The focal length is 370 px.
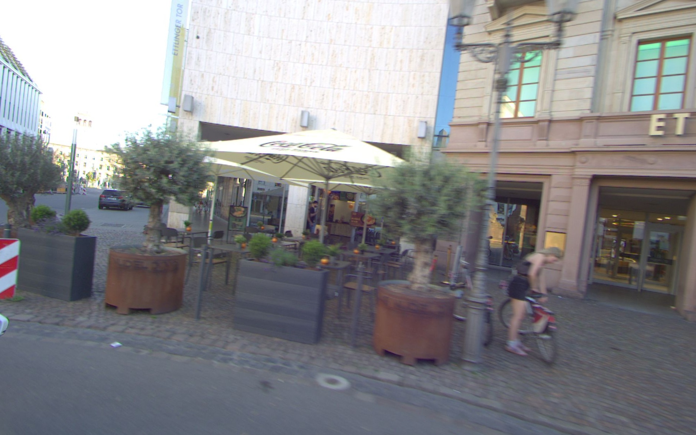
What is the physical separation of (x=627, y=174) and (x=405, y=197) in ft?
29.0

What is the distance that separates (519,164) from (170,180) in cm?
995

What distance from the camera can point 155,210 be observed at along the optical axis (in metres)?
5.04

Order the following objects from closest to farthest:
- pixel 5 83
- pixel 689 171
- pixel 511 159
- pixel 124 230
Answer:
pixel 689 171 → pixel 511 159 → pixel 124 230 → pixel 5 83

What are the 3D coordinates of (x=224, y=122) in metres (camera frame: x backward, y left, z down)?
(-14.14, 4.71, -3.47)

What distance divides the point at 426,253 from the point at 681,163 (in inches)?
344

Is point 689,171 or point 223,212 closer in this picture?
point 689,171

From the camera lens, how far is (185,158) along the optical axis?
4.85 m

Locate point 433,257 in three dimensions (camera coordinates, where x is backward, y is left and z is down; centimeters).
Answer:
(-434, -102, 46)

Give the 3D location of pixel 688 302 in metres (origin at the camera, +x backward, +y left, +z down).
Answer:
(-9.04, -8.53, 2.06)

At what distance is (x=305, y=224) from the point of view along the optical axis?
1423 centimetres

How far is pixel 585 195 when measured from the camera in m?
10.1

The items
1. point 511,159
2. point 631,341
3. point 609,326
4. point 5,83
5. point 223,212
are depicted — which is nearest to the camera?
point 631,341

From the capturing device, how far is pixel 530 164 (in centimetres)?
1105

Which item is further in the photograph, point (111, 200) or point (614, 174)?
point (111, 200)

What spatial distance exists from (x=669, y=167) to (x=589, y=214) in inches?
80.7

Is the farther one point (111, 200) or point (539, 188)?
point (111, 200)

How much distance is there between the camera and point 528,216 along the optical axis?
1506cm

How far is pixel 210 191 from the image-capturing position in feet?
17.6

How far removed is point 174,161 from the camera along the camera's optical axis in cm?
475

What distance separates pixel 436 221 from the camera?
12.6 feet

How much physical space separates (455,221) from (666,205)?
484 inches

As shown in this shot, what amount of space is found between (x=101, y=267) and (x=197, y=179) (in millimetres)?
3856
